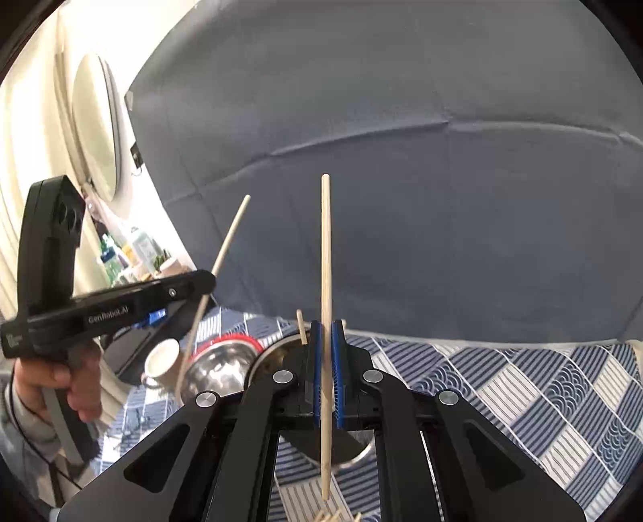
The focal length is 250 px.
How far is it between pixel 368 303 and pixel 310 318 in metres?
0.138

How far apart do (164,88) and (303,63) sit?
0.936ft

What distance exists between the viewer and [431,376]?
30.8 cm

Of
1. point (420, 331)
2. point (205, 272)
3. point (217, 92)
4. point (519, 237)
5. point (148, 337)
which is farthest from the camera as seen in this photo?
point (148, 337)

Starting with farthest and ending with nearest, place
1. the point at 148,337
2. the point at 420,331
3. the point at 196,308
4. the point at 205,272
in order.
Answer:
the point at 196,308, the point at 148,337, the point at 420,331, the point at 205,272

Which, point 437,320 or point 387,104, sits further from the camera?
point 437,320

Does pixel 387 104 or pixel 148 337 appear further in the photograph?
pixel 148 337

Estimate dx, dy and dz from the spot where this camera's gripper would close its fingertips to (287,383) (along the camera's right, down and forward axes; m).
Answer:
(-0.012, 0.002, -0.054)

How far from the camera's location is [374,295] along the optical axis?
34.9 centimetres

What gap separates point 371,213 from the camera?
0.895 feet

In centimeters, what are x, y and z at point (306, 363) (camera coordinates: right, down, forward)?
(-0.6, 3.7, 8.9)

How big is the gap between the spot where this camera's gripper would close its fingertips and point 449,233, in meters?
0.193

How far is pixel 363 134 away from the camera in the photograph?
0.221 meters

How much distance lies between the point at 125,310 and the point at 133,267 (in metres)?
0.799

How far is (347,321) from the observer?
41.8 centimetres

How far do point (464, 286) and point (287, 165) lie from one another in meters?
0.265

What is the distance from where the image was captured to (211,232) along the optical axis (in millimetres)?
446

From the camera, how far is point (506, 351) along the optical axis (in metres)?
0.280

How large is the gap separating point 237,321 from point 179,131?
0.426 meters

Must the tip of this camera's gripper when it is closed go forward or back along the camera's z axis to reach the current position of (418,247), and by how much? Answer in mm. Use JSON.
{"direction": "forward", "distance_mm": 141}

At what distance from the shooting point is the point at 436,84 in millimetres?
158

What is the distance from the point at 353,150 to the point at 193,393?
44.2 centimetres

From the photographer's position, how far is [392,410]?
0.061m

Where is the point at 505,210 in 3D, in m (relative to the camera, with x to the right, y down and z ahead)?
(0.188, -0.058, 0.194)

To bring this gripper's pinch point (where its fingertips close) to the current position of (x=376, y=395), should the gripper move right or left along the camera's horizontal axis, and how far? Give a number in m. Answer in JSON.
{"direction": "right", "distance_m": 0.017}

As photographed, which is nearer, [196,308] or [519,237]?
[519,237]

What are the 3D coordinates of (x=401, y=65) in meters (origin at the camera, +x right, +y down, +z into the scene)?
(0.075, -0.186, 0.161)
